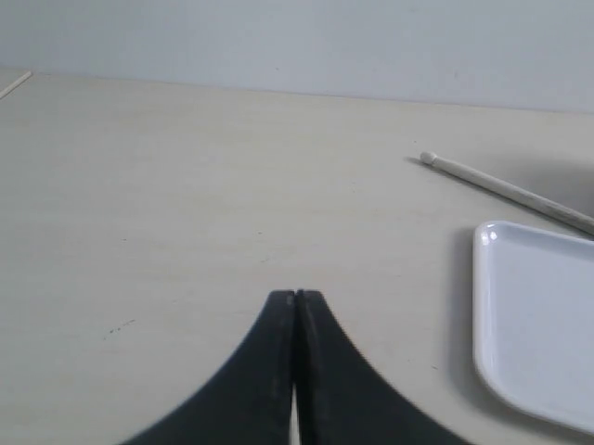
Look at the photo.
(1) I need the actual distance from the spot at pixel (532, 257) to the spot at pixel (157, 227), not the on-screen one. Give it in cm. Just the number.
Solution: 32.4
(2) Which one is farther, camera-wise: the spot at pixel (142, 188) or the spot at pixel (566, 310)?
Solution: spot at pixel (142, 188)
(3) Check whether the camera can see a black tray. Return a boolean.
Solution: false
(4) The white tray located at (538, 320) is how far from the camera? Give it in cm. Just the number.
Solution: 33.7
